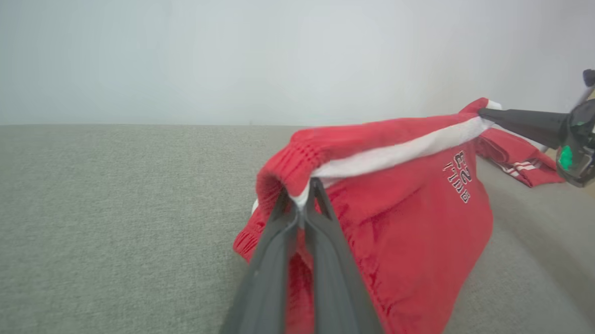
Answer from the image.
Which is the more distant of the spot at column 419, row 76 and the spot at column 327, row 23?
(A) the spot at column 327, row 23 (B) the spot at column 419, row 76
B
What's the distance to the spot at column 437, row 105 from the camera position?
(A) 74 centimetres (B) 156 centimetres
A
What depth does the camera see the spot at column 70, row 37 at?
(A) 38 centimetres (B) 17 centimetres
A
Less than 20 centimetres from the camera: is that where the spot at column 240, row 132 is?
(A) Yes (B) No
B
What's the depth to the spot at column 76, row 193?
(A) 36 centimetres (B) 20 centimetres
B
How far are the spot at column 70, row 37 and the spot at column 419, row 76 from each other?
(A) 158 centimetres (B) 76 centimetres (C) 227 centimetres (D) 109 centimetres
B
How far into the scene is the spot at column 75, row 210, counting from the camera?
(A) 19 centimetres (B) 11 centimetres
A
